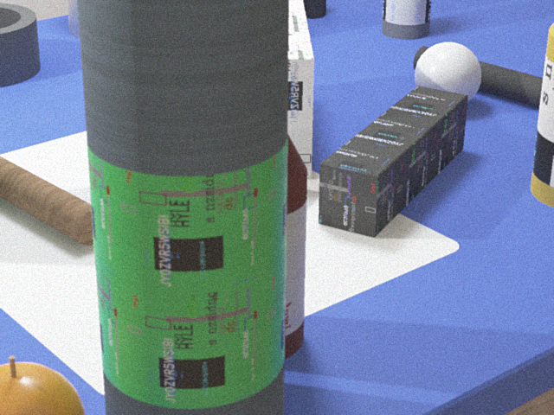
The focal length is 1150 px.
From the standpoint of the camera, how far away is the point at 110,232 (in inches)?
19.46

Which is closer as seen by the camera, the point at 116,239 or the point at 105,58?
the point at 105,58

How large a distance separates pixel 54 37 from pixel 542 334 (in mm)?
646

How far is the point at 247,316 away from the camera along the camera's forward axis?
1.664 ft

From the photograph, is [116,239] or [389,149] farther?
[389,149]

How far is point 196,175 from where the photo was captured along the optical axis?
0.468 meters

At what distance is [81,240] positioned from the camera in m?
0.732

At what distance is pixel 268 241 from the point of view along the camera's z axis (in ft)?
1.647

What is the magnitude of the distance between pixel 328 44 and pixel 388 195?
388 millimetres

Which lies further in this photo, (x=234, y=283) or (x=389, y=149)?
(x=389, y=149)

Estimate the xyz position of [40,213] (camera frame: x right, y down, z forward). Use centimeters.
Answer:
(-15.5, 0.4, 75.4)

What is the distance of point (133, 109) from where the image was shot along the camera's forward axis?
459 mm

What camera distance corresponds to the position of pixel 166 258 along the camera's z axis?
0.485 metres

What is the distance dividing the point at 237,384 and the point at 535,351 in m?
0.198

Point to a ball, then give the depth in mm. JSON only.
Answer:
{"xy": [449, 69], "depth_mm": 930}

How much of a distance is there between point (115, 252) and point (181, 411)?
0.265 feet

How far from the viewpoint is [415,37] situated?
3.711 ft

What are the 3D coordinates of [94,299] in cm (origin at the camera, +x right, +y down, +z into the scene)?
(-10.8, 5.4, 68.1)
